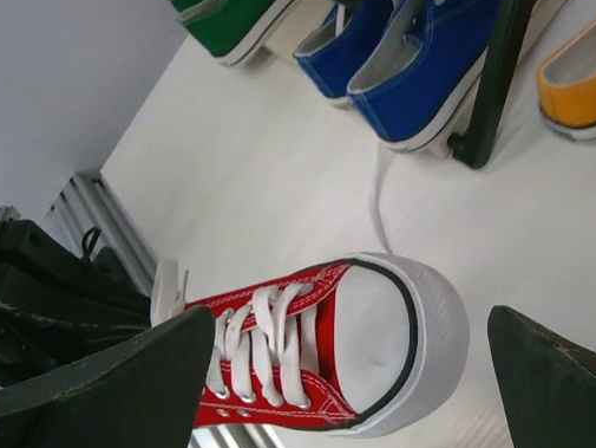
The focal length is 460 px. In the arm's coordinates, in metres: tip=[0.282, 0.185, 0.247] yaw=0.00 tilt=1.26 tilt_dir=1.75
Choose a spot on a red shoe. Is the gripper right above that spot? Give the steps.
Red shoe: pixel (351, 346)
Spot straight below the gripper: (407, 334)
Gap right in the picture ≈ -0.028 m
Gap up in the picture ≈ -0.003 m
Picture right, in the arm's axes = (cos(yaw), sin(yaw)) = (cos(0.00), sin(0.00)) = (1.000, 0.000)
Picture up, in the arm's axes = (-sin(yaw), cos(yaw)) = (0.000, 1.000)
Move = gap right × picture right + gap up × picture up = -0.028 × (1.000, 0.000) + (-0.003) × (0.000, 1.000) = (-0.028, -0.003) m
Goal = tip + move = (0.282, 0.185) + (-0.028, -0.003) = (0.254, 0.182) m
Length of the move = √((-0.028)² + (-0.003)²) = 0.028 m
Lined up (within 0.02 m)? 0.028 ≥ 0.02, so no
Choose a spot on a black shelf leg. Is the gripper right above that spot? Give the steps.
Black shelf leg: pixel (471, 147)
Spot straight below the gripper: (407, 334)
Gap right in the picture ≈ -0.004 m
Gap up in the picture ≈ 0.173 m
Picture right, in the arm's axes = (cos(yaw), sin(yaw)) = (cos(0.00), sin(0.00)) = (1.000, 0.000)
Picture up, in the arm's axes = (-sin(yaw), cos(yaw)) = (0.000, 1.000)
Move = gap right × picture right + gap up × picture up = -0.004 × (1.000, 0.000) + 0.173 × (0.000, 1.000) = (-0.004, 0.173) m
Goal = tip + move = (0.282, 0.185) + (-0.004, 0.173) = (0.278, 0.358) m
Length of the move = √((-0.004)² + 0.173²) = 0.173 m
Lined up (within 0.02 m)? 0.173 ≥ 0.02, so no
